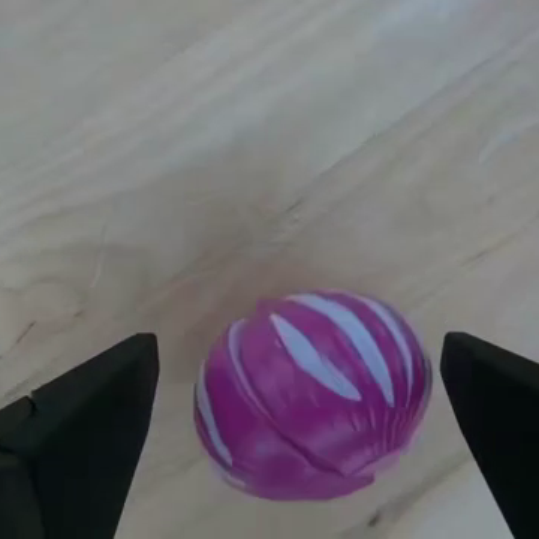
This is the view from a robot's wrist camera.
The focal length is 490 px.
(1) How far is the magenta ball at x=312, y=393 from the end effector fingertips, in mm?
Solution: 21 mm
